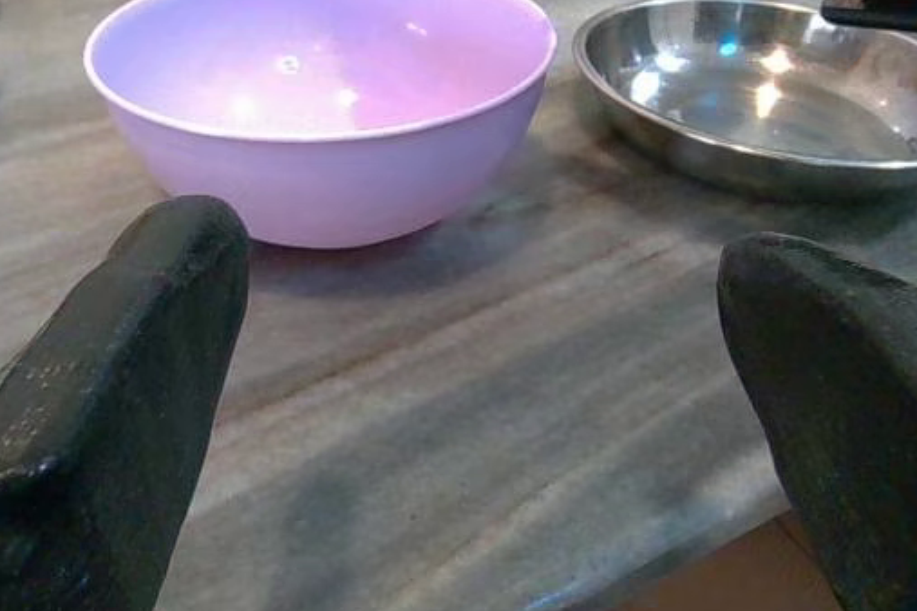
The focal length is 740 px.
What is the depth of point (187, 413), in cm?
7.8
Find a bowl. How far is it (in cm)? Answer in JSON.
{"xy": [344, 98], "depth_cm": 28.7}
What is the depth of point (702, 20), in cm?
32.5
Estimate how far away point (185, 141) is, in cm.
17.6
